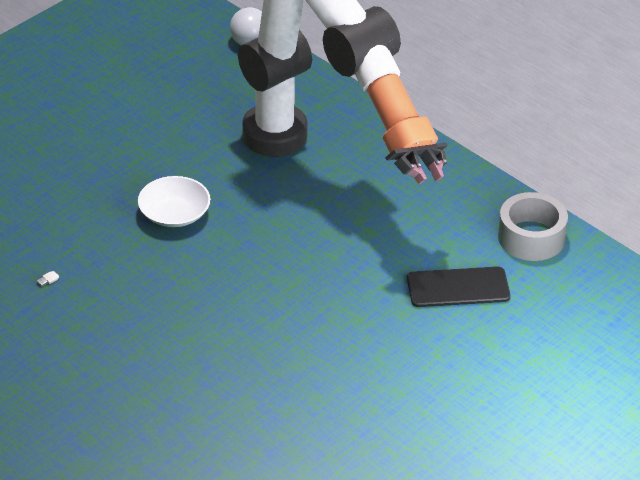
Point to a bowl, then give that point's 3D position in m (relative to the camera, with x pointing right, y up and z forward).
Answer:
(174,201), at (-0.225, 0.060, 3.436)

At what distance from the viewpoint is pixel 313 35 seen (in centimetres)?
521.8

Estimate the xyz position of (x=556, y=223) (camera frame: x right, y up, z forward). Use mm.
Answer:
(361, 25, 3385)

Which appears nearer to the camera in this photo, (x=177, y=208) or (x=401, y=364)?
(x=401, y=364)

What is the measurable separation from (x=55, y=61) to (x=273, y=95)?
441 mm

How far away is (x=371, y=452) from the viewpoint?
10.059 ft

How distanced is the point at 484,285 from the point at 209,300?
40.9cm

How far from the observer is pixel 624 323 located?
10.695 ft

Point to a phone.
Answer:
[458, 286]

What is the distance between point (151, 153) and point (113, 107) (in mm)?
133

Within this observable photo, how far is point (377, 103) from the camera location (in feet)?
10.668

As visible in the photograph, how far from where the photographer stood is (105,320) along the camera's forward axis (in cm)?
324.8

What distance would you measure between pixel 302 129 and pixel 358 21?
0.309 metres

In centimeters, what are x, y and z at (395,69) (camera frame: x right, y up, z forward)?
(11.1, 25.0, 325.9)

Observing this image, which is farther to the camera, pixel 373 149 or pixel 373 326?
pixel 373 149

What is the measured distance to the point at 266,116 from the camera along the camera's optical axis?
3495 mm

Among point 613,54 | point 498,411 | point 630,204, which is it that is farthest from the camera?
point 613,54

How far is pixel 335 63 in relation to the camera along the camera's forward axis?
3.295 meters

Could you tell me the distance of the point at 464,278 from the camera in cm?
331.3
